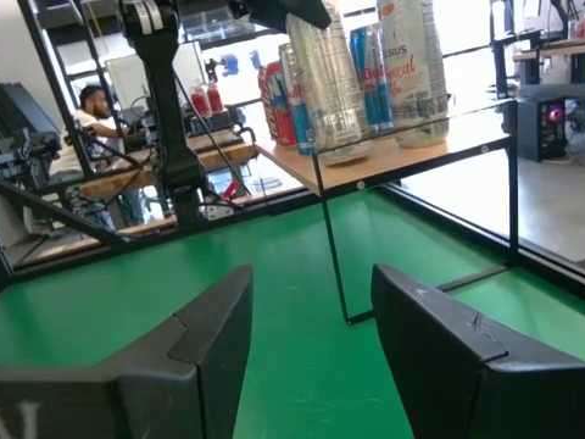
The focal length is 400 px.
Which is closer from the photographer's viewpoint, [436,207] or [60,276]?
[436,207]

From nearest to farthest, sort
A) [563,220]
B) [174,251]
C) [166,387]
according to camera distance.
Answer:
[166,387]
[174,251]
[563,220]

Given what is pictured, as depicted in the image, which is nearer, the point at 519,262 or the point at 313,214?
the point at 519,262

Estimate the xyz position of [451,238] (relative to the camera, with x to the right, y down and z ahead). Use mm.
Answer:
(221, 26, 553)

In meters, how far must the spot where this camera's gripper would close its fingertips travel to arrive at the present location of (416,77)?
0.358

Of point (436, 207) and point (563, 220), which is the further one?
point (563, 220)

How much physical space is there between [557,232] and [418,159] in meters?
2.206

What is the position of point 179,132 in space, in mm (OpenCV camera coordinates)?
(-197, -152, 687)

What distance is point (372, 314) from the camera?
16.76 inches

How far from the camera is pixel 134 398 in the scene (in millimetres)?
39

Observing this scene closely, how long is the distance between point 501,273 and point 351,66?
0.925 feet

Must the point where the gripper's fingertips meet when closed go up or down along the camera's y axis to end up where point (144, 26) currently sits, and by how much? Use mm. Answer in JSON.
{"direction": "up", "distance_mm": 297}

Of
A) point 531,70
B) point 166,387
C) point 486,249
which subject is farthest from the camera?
point 531,70

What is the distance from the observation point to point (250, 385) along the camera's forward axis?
36.8cm

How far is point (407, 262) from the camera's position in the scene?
0.518 meters

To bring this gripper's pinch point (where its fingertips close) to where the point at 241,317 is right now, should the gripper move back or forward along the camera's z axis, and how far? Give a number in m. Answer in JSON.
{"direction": "back", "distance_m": 0.022}

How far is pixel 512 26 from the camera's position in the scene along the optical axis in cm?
325.2

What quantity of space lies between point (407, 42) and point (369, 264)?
277mm

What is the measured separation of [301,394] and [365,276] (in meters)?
0.202

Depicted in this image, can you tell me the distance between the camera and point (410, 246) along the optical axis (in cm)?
55.9

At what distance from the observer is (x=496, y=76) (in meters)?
3.503

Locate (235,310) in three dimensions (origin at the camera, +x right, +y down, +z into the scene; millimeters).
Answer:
(-12, 19, 81)

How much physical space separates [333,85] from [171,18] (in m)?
0.322

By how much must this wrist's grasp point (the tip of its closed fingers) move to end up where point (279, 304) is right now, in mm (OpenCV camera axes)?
(-25, 86, 382)

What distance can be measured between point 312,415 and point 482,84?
394.8 centimetres

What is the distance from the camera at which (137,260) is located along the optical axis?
0.758m

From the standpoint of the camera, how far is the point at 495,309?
389 millimetres
